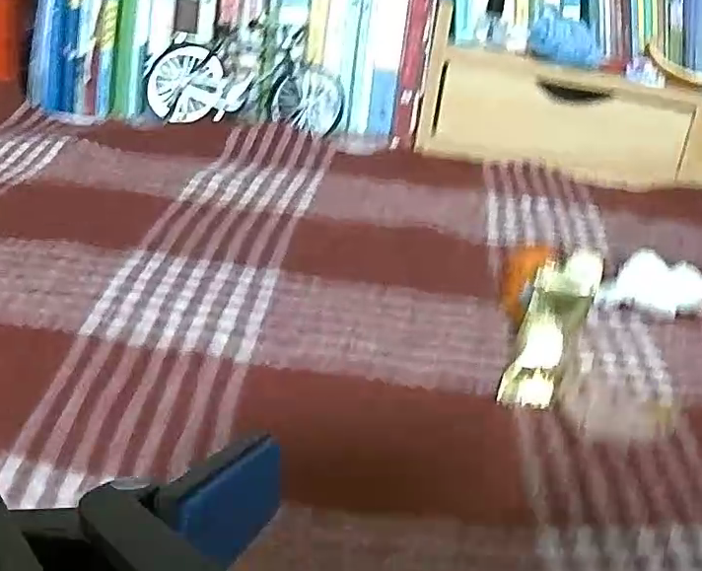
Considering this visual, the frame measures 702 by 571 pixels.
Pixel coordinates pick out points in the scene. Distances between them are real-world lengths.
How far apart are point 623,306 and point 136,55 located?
0.469 m

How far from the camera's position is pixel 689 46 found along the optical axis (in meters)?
0.626

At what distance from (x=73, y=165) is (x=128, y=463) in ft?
0.976

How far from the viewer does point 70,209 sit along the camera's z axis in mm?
439

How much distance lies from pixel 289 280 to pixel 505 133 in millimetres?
314

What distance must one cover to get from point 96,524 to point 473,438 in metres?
0.236

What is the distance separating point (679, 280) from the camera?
15.46 inches

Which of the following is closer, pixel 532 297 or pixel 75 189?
pixel 532 297

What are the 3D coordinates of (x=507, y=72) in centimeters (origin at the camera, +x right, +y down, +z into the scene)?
(13.2, -18.6, 61.1)

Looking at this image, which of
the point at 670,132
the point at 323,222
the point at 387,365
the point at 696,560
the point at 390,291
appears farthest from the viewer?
the point at 670,132

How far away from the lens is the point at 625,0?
630 millimetres

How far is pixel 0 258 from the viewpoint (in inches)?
14.95

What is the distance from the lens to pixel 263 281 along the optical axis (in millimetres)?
394

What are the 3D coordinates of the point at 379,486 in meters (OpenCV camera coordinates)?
(0.009, 0.076, 0.273)

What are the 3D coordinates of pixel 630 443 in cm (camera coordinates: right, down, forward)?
(12.2, 7.1, 30.5)

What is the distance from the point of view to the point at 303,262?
1.364ft

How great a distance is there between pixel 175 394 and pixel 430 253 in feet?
0.647

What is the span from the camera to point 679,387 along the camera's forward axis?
1.125 feet

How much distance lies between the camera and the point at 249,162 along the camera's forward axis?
0.539m

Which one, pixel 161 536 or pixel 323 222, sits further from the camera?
pixel 323 222

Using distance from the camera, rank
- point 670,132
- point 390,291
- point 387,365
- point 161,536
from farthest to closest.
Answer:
point 670,132, point 390,291, point 387,365, point 161,536

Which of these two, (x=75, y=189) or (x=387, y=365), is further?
(x=75, y=189)

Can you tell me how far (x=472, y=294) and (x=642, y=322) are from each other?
3.89 inches
